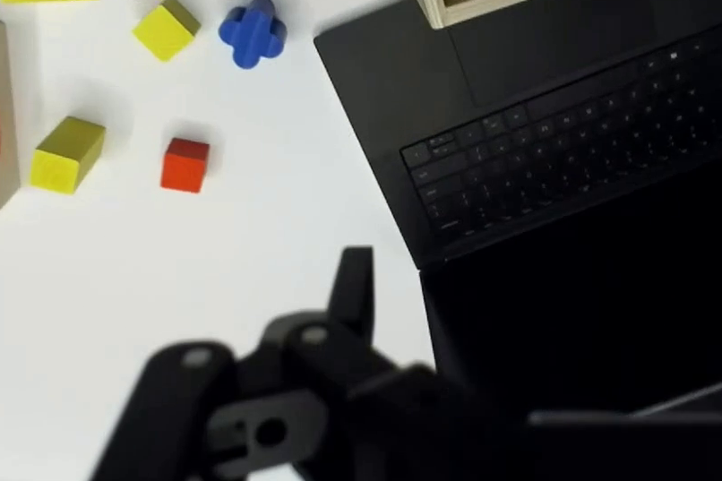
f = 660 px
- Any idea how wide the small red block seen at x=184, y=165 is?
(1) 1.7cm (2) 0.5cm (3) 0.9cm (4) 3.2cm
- 4
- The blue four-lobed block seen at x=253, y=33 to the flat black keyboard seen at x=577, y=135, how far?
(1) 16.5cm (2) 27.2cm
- 2
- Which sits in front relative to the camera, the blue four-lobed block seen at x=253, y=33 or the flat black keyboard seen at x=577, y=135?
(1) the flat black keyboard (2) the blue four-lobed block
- 2
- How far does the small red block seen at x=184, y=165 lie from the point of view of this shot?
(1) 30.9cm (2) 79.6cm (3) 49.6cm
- 3
